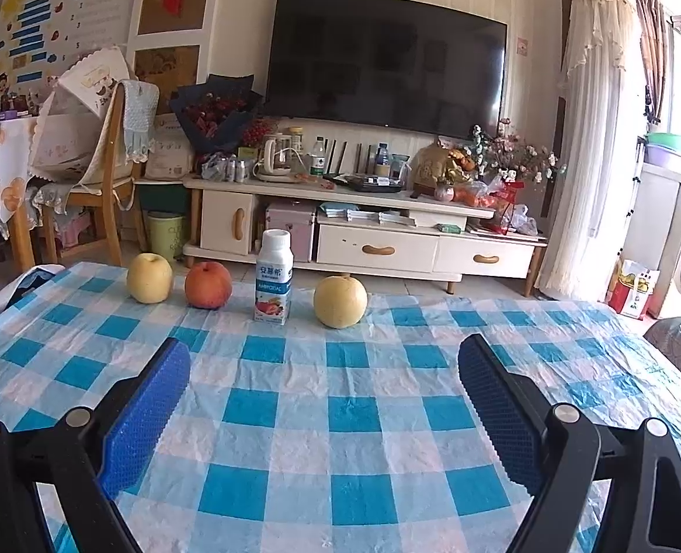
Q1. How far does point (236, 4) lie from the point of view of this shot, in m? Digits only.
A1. 1.404

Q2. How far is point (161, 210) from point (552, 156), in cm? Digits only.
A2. 195.8

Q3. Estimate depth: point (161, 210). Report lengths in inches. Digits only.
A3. 63.6

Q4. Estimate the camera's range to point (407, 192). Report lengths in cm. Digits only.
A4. 168.9

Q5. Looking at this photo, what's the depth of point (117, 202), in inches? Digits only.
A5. 55.4

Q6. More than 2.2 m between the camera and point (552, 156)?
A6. No.

